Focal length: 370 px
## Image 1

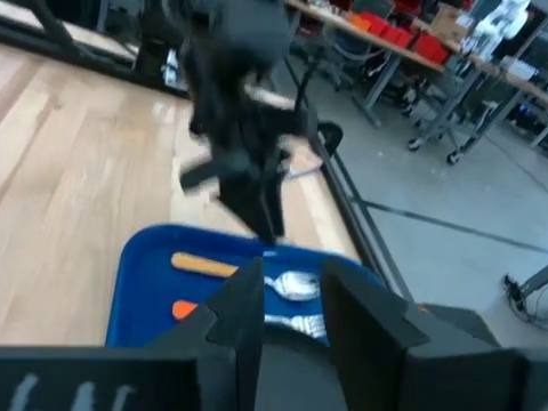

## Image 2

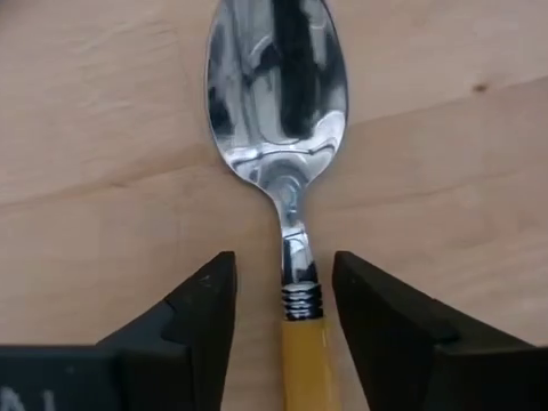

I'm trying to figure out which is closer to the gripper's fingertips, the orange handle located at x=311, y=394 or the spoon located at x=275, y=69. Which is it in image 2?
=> the orange handle
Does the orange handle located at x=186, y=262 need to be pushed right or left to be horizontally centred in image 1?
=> right
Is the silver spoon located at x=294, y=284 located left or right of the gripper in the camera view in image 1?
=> right
